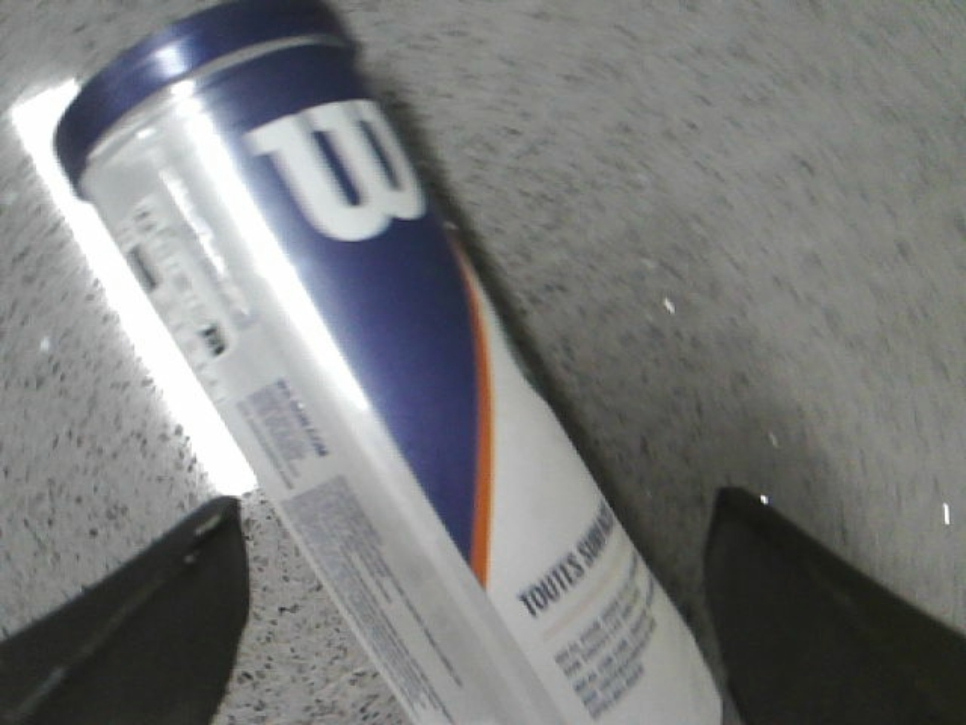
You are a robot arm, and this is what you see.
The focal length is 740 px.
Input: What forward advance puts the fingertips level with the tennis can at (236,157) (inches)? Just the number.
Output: 2.2
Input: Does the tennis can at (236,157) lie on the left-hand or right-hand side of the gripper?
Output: left
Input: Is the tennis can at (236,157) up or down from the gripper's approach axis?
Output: up
